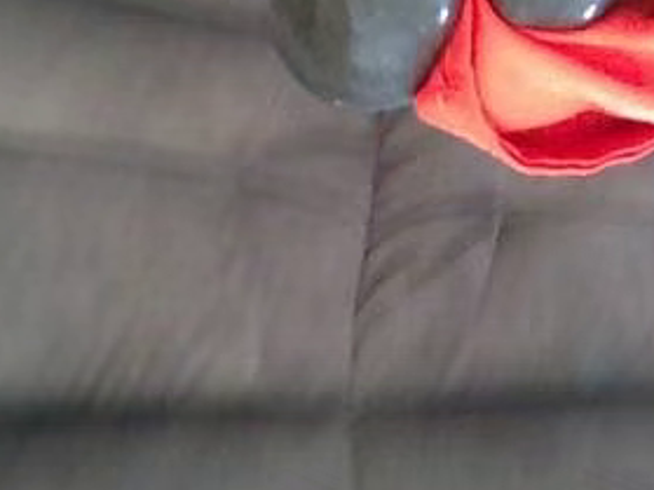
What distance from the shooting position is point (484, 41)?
2.96 inches

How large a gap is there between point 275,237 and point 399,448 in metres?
0.24

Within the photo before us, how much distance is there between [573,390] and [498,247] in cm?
18.1

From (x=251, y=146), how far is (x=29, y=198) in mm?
191

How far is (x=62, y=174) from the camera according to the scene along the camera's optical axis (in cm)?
72.9

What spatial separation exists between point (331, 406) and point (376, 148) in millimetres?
241

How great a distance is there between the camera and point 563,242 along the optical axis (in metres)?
0.97

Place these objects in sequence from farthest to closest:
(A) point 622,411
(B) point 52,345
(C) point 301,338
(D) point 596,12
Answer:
(A) point 622,411 > (C) point 301,338 > (B) point 52,345 > (D) point 596,12

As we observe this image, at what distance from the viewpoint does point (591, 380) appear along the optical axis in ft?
3.28

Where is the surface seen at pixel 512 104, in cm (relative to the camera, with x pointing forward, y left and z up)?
(8.1, -1.7, 1.2)

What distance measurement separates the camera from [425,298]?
0.91 meters

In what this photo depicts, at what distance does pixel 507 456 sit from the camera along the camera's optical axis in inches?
36.39

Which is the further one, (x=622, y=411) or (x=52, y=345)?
(x=622, y=411)

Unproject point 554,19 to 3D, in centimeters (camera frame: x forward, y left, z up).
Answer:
(7.0, -1.8, 1.7)

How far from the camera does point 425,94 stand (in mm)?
85

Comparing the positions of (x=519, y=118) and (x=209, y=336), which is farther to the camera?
(x=209, y=336)

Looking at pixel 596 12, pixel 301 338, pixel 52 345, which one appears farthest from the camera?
pixel 301 338

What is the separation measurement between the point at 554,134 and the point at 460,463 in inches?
33.61

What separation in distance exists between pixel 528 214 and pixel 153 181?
0.40 meters

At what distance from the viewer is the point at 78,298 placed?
73.3 cm

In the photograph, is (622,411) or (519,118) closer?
(519,118)

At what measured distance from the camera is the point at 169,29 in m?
0.77

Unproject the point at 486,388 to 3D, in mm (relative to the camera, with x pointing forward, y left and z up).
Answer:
(947, -161, -142)
